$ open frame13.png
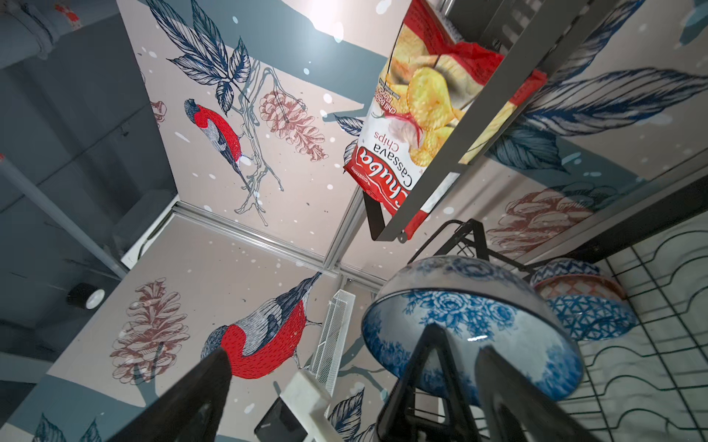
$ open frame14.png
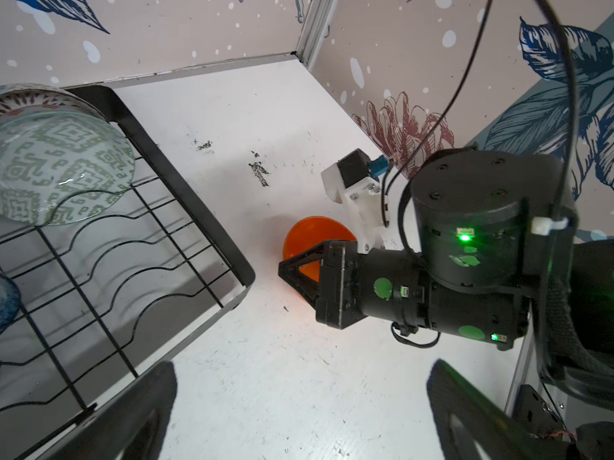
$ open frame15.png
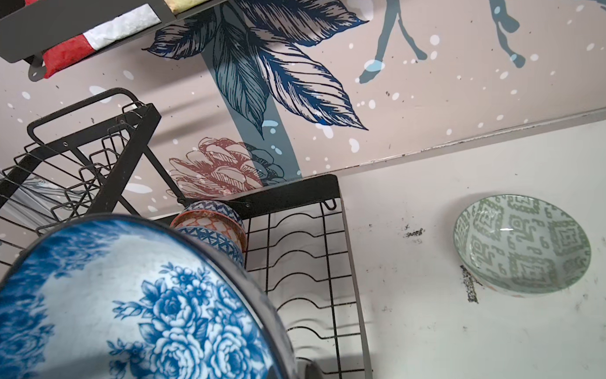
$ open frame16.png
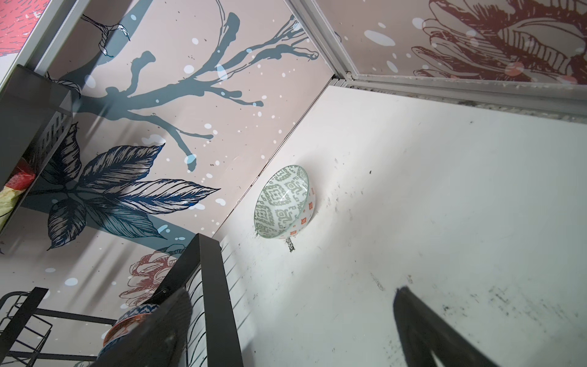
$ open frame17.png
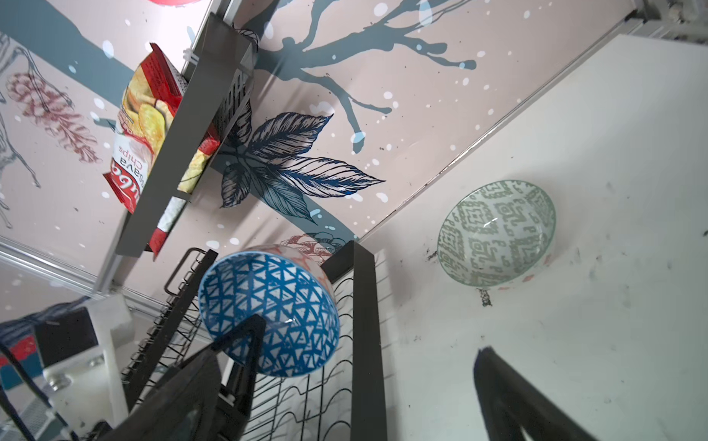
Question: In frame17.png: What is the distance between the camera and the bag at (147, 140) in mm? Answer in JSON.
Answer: {"value_mm": 372}

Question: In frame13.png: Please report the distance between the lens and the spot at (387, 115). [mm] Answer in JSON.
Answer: {"value_mm": 340}

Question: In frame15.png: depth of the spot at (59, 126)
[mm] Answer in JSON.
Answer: {"value_mm": 554}

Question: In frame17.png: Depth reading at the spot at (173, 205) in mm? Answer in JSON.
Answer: {"value_mm": 391}

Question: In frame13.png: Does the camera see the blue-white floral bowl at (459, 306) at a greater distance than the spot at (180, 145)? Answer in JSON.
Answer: {"value": false}

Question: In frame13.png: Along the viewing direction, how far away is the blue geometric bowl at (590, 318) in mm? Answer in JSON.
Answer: {"value_mm": 345}

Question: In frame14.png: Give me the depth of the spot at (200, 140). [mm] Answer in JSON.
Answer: {"value_mm": 397}

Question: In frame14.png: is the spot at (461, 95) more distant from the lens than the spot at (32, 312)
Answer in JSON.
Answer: {"value": true}

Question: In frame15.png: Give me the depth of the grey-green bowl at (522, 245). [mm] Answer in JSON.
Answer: {"value_mm": 355}

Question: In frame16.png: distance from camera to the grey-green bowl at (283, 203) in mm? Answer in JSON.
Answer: {"value_mm": 379}

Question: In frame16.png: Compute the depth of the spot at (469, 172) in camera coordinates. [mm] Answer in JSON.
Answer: {"value_mm": 216}

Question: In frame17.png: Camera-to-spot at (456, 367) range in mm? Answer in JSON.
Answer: {"value_mm": 282}

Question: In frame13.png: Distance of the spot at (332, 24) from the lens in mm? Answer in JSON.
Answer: {"value_mm": 383}

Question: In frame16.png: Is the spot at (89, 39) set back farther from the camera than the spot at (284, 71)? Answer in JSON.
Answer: {"value": false}

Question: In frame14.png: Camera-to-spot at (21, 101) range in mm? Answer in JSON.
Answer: {"value_mm": 203}

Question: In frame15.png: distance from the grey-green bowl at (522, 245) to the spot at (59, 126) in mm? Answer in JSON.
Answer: {"value_mm": 769}

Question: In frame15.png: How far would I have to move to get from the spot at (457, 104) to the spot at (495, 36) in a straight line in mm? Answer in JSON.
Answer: {"value_mm": 99}

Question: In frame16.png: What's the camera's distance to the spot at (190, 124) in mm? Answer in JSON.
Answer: {"value_mm": 473}

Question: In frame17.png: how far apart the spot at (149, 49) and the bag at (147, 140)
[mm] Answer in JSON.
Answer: {"value_mm": 159}

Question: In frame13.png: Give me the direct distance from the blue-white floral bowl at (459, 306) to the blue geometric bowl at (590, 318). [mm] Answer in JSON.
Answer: {"value_mm": 299}

